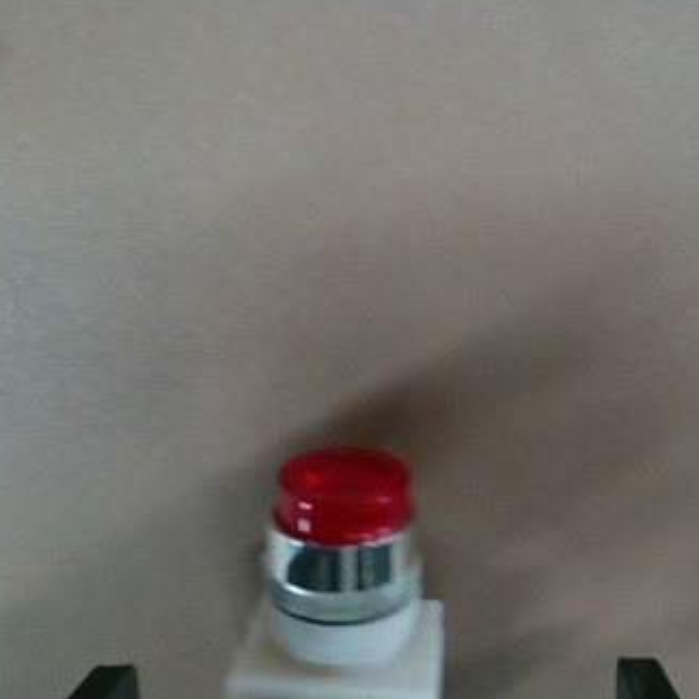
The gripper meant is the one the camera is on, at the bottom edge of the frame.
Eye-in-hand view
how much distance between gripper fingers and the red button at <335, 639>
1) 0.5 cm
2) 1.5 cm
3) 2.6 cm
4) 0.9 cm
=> 3)
